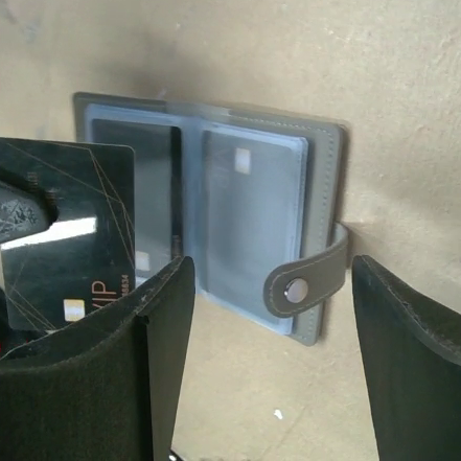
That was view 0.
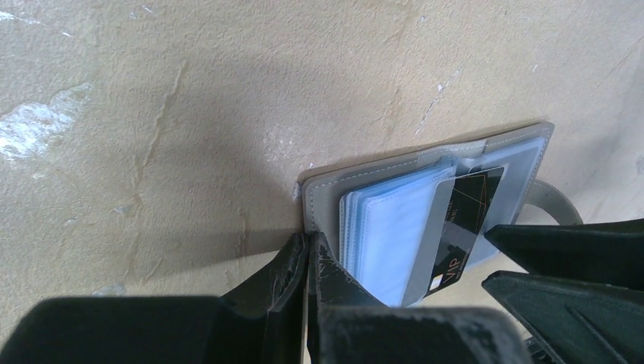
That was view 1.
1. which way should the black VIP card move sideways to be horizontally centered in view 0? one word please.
right
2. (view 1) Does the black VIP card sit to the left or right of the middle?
right
